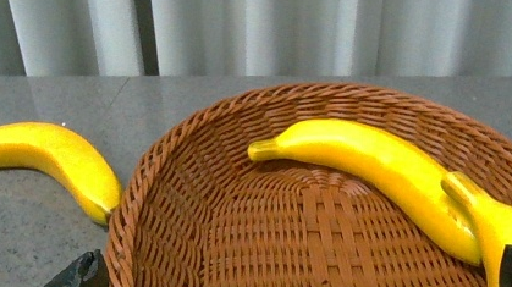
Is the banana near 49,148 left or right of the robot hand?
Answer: left
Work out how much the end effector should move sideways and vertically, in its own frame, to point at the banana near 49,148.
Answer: left by 17.2 cm; down by 12.6 cm
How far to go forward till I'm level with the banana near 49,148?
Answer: 26.7 cm
